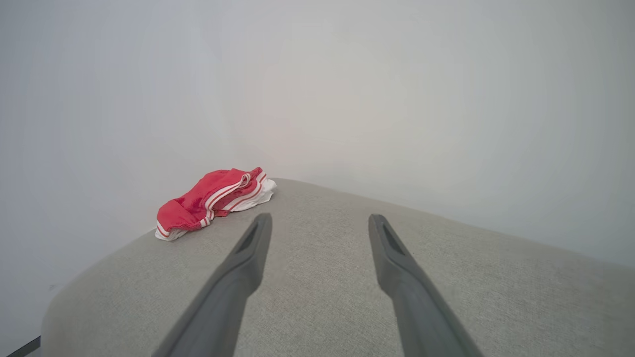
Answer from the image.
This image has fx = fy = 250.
### Say the depth of the point at column 290, row 342.
Approximately 24.4 cm

### Say the depth of the point at column 266, row 97.
Approximately 77.1 cm

### Say the depth of the point at column 264, row 20.
Approximately 65.0 cm

### Say the depth of the point at column 151, row 167.
Approximately 84.6 cm

